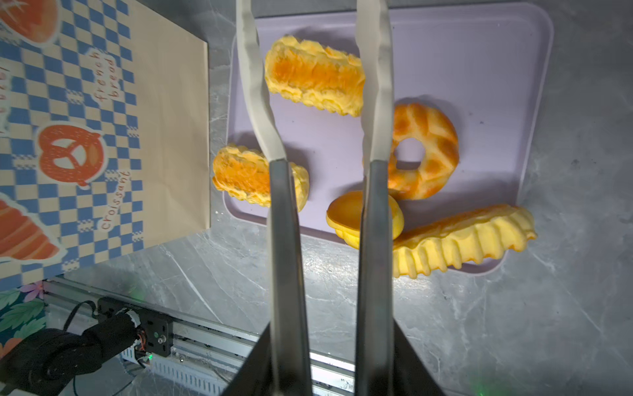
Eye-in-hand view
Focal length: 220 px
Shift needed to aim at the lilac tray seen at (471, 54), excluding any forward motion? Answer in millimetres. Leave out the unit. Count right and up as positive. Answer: +158, +104
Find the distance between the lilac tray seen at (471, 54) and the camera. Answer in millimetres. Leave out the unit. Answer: 245
